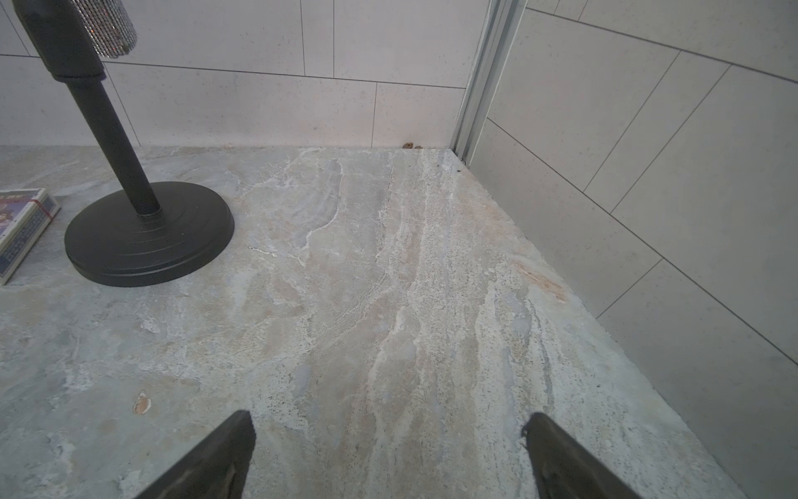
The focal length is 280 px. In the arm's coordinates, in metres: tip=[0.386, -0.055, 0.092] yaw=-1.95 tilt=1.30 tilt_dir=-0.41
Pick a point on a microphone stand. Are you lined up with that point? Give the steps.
Microphone stand: pixel (146, 233)
Where the gripper would land if lowered straight down: (370, 487)
Gap right in the picture ≈ -0.196 m
Gap up in the picture ≈ 0.149 m
Picture right, in the arm's axes = (cos(yaw), sin(yaw)) = (cos(-1.95), sin(-1.95)) = (-0.370, -0.929)
Picture up, in the arm's axes = (-sin(yaw), cos(yaw)) = (0.929, -0.370)
Move = gap right * picture right + gap up * picture up = -0.196 * (-0.370, -0.929) + 0.149 * (0.929, -0.370) = (0.211, 0.127) m
Goal = tip + move = (0.386, -0.055) + (0.211, 0.127) = (0.597, 0.072) m
Length of the move = sqrt(0.211^2 + 0.127^2) = 0.246 m
Lined up (within 0.02 m)? 0.246 >= 0.02, so no
